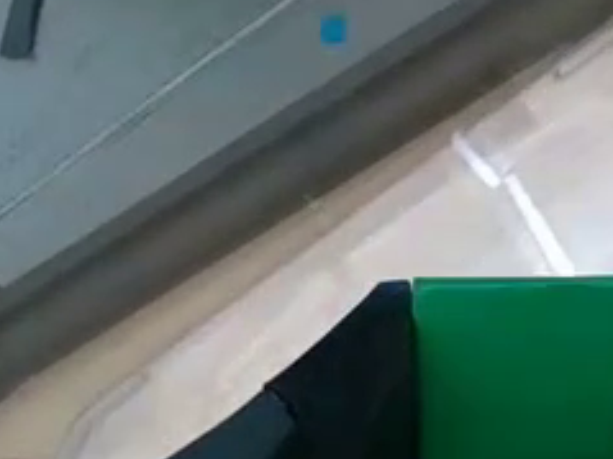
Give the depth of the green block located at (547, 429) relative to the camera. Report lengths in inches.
3.5 inches
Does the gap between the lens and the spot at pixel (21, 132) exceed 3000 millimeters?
nope
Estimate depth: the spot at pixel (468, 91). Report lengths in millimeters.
229 millimeters
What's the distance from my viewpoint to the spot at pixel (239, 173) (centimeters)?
23.5 centimeters
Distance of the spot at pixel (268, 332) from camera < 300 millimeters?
yep
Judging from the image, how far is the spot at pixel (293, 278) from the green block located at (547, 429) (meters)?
0.155 meters
